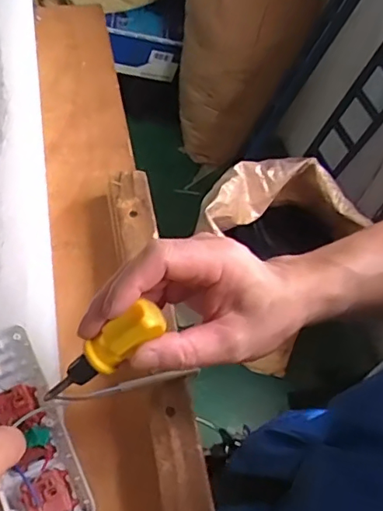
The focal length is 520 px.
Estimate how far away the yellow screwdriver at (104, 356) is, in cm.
31.0
